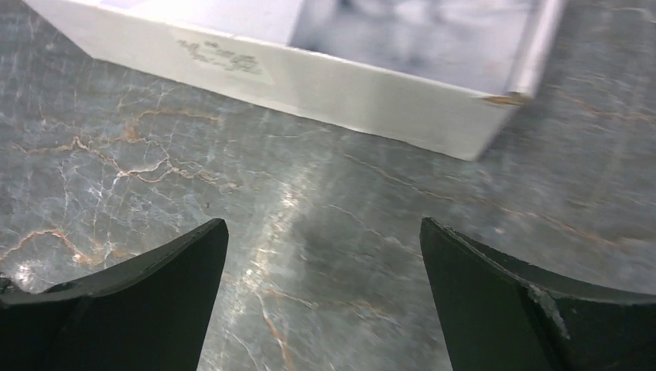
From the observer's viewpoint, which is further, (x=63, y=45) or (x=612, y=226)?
(x=63, y=45)

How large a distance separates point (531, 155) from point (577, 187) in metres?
0.03

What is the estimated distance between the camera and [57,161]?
0.786 feet

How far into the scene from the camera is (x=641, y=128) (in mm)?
162

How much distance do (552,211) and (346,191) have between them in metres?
0.11

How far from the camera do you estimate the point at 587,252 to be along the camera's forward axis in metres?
0.16

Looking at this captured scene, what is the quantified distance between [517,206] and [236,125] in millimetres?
167

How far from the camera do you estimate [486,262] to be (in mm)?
91

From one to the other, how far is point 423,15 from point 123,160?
208 millimetres

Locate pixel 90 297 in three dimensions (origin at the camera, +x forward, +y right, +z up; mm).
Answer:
(65, -46, -22)

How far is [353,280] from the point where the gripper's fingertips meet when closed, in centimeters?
5.3

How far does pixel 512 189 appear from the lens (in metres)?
0.17

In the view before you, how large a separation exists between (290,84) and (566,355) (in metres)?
0.15

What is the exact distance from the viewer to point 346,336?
7.22 inches

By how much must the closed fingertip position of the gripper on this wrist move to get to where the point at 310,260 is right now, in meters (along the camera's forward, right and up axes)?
(0.042, -0.008, -0.025)

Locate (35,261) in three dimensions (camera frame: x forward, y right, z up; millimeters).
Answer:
(236, -207, -53)

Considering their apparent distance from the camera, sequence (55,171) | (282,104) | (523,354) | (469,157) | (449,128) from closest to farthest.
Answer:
1. (523,354)
2. (449,128)
3. (469,157)
4. (282,104)
5. (55,171)

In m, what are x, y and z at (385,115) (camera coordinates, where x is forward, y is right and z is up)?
(0.163, 0.029, 0.035)

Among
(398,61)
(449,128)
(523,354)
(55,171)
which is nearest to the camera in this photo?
(523,354)

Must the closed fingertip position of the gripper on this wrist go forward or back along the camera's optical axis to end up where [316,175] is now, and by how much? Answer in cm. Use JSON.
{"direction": "forward", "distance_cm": 4.6}

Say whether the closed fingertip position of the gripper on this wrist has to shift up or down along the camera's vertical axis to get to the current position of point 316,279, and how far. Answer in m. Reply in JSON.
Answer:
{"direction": "down", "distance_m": 0.036}

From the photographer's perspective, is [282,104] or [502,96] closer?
[502,96]

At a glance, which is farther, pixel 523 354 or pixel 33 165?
pixel 33 165

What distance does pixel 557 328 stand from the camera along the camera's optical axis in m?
0.06

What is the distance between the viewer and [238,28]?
145 mm

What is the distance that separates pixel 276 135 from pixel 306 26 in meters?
0.08

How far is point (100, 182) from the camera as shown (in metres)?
0.23
